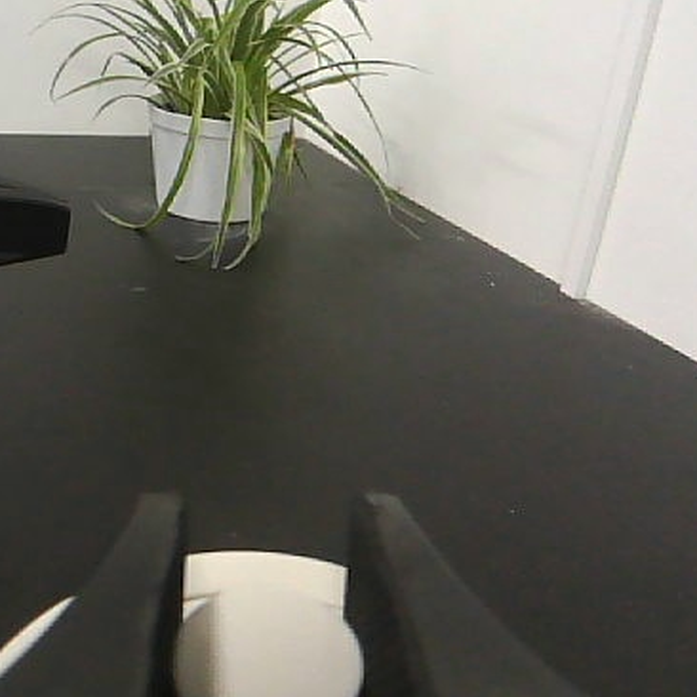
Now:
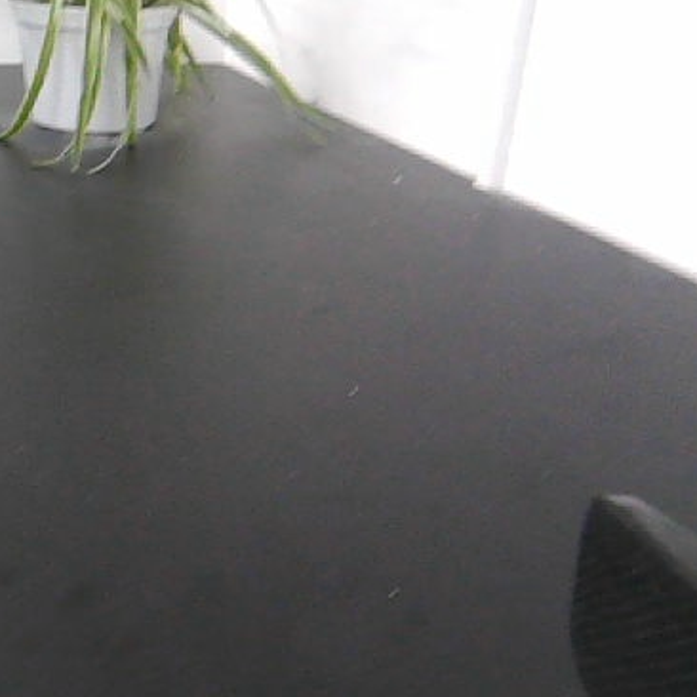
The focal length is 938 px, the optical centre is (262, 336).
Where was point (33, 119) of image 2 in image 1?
[169, 211]
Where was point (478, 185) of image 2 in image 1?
[566, 291]
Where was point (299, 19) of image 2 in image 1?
[388, 114]
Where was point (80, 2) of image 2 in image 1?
[218, 116]
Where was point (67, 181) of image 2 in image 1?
[210, 279]
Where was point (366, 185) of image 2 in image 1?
[466, 290]
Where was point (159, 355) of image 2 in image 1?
[340, 469]
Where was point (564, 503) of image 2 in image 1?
[693, 625]
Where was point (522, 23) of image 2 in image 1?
[614, 159]
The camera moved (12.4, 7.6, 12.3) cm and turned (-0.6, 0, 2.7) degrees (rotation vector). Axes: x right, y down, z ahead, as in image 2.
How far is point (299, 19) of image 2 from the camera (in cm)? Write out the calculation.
Same point in image 1: (388, 114)
Lens distortion: small
With the camera's turn undone = (388, 114) rotated by (0.6, 0, -2.7) degrees = (377, 98)
Parallax in y = 98 - 19 = 79 px
Pixels from centre = 98 - 336 = -238 px
Depth = (focal length * move down - pixels from centre * move ahead) / parallax = (938 * 7.6 - (-238) * 12.3) / 79 = (7128.8 - (-2927.4)) / 79 = 10056.2 / 79 = 127.3 cm
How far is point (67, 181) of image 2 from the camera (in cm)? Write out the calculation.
Same point in image 1: (210, 279)
Lens distortion: small
With the camera's turn undone = (210, 279) rotated by (0.6, 0, -2.7) degrees = (207, 272)
Parallax in x = 207 - 67 = 140 px
Pixels from centre = 207 - 262 = -55 px
Depth = (focal length * move right - pixels from centre * move ahead) / parallax = (938 * 12.4 - (-55) * 12.3) / 140 = (11631.2 - (-676.5)) / 140 = 12307.7 / 140 = 87.9 cm
